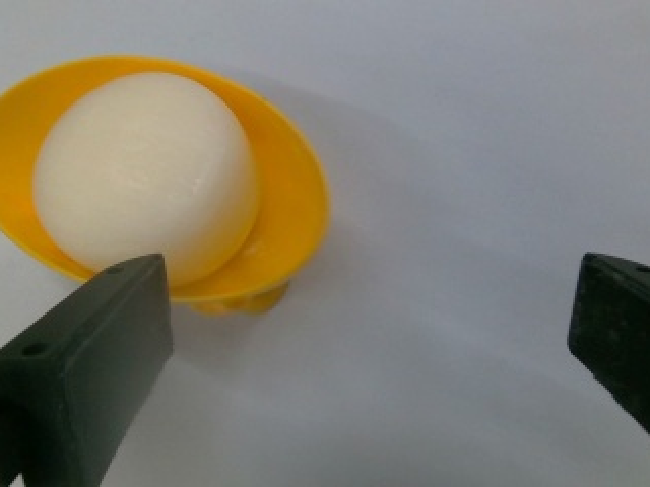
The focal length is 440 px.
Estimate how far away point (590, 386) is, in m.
0.15
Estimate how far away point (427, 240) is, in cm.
17.3
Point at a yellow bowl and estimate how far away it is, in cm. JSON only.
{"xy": [244, 289], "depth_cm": 13.2}
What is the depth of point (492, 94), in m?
0.19
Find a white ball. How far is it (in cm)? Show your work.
Position in the image: (145, 177)
Opposite edges: (39, 155), (257, 194)
Span in pixels = √((257 − 39)² + (194 − 155)²) = 221 px
Real span ≈ 6.6 cm
Depth = focal length × real span ÷ span in pixels = 440 × 6.6 ÷ 221 = 13.1 cm
